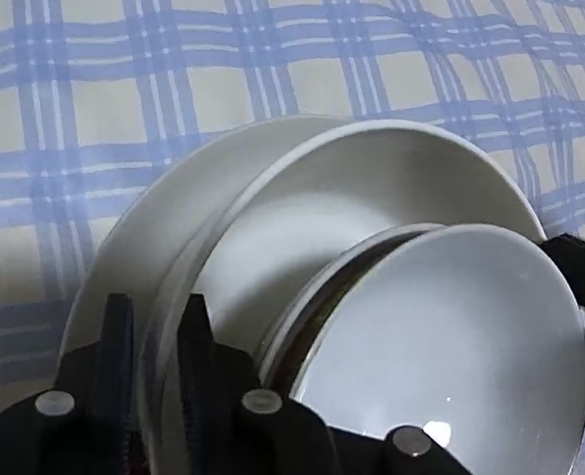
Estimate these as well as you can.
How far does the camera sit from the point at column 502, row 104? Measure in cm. It's roughly 27.0 cm from the lens.
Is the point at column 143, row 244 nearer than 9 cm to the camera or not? No.
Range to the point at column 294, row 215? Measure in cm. It's 14.6 cm away.
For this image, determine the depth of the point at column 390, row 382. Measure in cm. 14.2 cm or so.
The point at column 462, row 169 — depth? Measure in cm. 15.6 cm from the camera.
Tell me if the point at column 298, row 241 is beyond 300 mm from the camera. No.
